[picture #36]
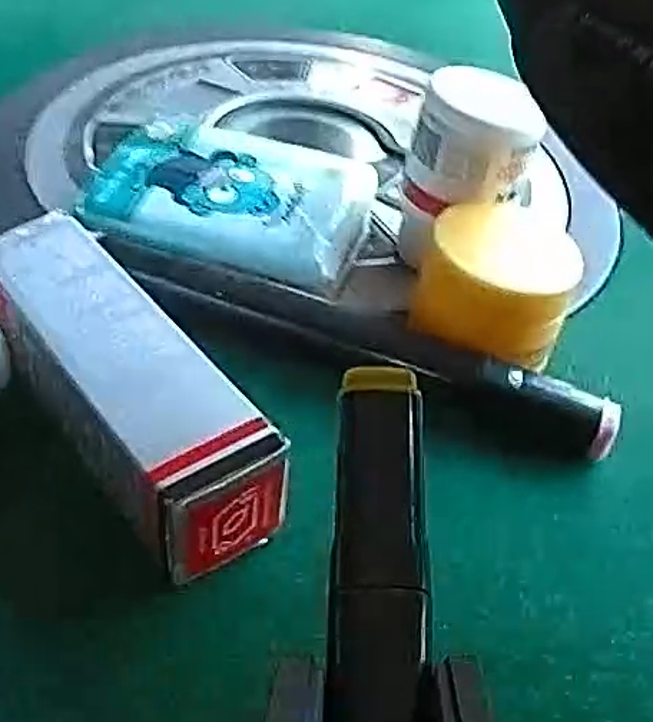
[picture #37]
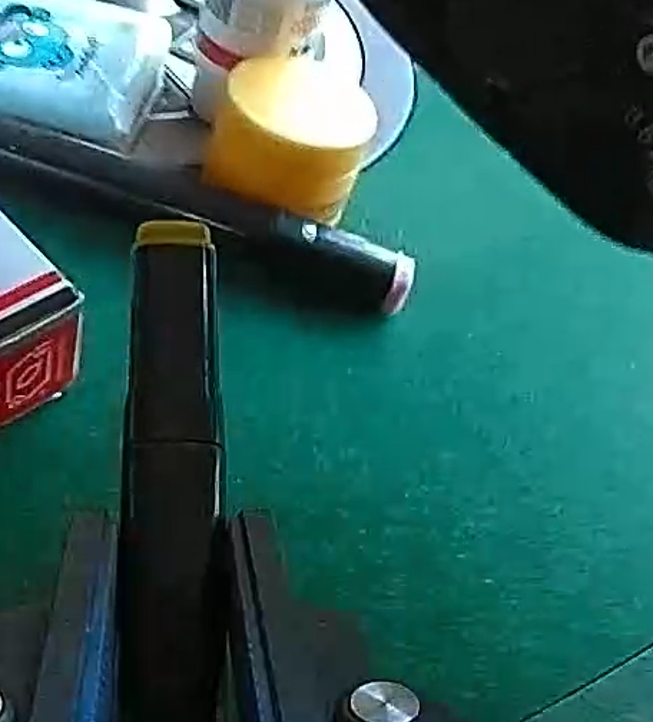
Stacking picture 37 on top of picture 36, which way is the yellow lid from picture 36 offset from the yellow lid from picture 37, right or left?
right
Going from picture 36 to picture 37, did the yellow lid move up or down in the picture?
up
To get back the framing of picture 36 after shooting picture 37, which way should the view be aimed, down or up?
up
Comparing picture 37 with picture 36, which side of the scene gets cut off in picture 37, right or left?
left
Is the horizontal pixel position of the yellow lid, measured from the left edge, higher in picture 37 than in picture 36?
no
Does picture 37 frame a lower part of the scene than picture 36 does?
yes
